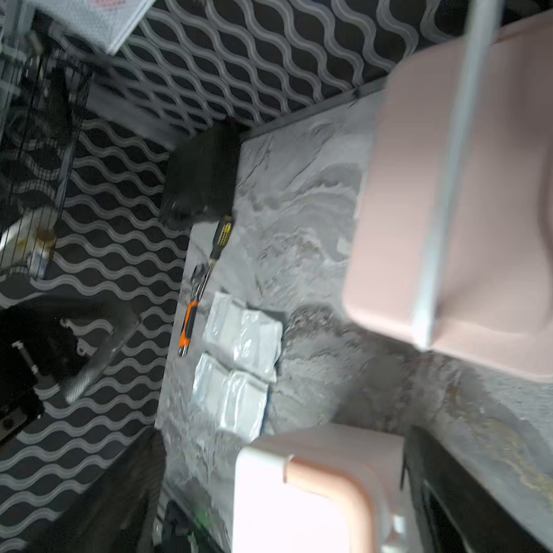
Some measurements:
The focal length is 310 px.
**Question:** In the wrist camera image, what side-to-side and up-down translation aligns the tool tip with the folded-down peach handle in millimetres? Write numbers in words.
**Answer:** right twenty-five millimetres, down one hundred fifty-five millimetres

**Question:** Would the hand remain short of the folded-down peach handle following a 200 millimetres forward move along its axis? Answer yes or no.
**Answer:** no

